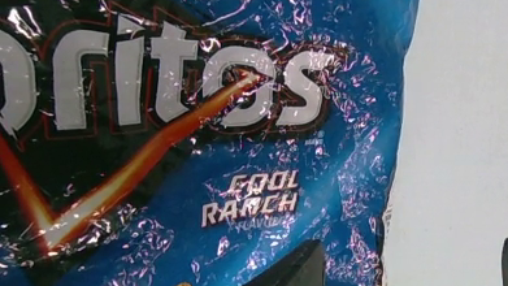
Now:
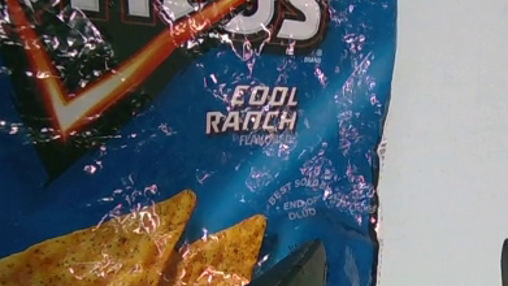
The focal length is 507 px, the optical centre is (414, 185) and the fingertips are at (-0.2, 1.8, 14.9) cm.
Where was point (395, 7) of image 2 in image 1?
[401, 80]
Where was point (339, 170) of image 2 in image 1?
[342, 241]
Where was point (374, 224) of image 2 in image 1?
out of view
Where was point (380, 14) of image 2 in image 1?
[384, 90]
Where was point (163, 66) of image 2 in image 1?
[156, 169]
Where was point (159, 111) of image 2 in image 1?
[152, 212]
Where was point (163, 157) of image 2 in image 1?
[157, 256]
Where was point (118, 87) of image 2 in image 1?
[110, 196]
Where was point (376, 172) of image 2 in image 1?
[380, 239]
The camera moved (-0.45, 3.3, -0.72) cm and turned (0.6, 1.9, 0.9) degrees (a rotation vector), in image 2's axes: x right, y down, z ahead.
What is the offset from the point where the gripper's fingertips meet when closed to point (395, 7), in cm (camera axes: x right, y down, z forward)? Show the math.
Same point in image 1: (401, 80)
Lens distortion: small
Without the rotation = (401, 80) rotated by (-0.6, -1.9, -0.9) degrees = (383, 86)
Disparity in y = 86 - 7 = 79 px
Pixels from centre = 86 - 185 = -99 px
Depth = (focal length * move down - pixels from centre * move ahead) / disparity = (507 * 3.3 - (-99) * (-0.72)) / 79 = (1673.1 - 71.28) / 79 = 1601.82 / 79 = 20.3 cm
Right of the camera = (x - centre x) * depth / focal length = (395 - 414) * 20.3 / 507 = -0.8 cm
Down from the camera = (y - centre y) * depth / focal length = (7 - 185) * 20.3 / 507 = -7.1 cm
From the fingertips = (right, down, depth) - fingertips = (-0.8, -7.1, 20.3) - (-0.2, 1.8, 14.9) = (-0.6, -8.9, 5.4) cm
Would closing now pinch that exact spot? no
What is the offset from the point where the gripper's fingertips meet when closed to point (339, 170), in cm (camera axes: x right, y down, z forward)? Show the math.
Same point in image 1: (342, 241)
Lens distortion: small
Without the rotation = (342, 241) rotated by (-0.6, -1.9, -0.9) degrees = (326, 248)
Disparity in y = 248 - 170 = 78 px
Pixels from centre = 248 - 185 = 63 px
Depth = (focal length * move down - pixels from centre * move ahead) / disparity = (507 * 3.3 - 63 * (-0.72)) / 78 = (1673.1 - (-45.36)) / 78 = 1718.46 / 78 = 22.0 cm
Right of the camera = (x - centre x) * depth / focal length = (339 - 414) * 22.0 / 507 = -3.3 cm
Down from the camera = (y - centre y) * depth / focal length = (170 - 185) * 22.0 / 507 = -0.7 cm
From the fingertips = (right, down, depth) - fingertips = (-3.3, -0.7, 22.0) - (-0.2, 1.8, 14.9) = (-3.1, -2.5, 7.1) cm
Would closing now pinch that exact spot? no
